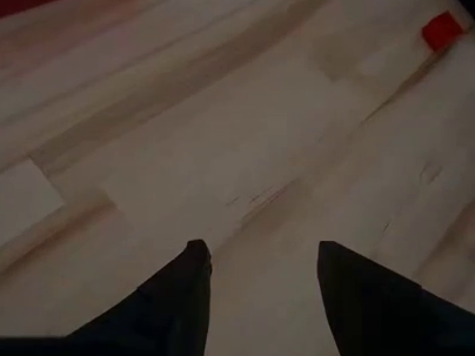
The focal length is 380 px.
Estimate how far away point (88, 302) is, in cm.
25.2
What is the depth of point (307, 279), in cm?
30.8
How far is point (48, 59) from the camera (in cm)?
29.5
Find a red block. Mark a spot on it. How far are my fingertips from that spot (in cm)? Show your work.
Where the fingertips would meet: at (268, 259), depth ≈ 11.0 cm
Red block: at (443, 31), depth ≈ 43.6 cm
Ahead = object depth − fingertip depth = 43.6 − 11.0 = 32.6 cm
Right of the fingertips ≈ 23.4 cm
Down from the fingertips ≈ -20.6 cm
Straight-line distance = √(ahead² + right² + down²) = √(32.6² + 23.4² + (-20.6)²) = 45.1 cm
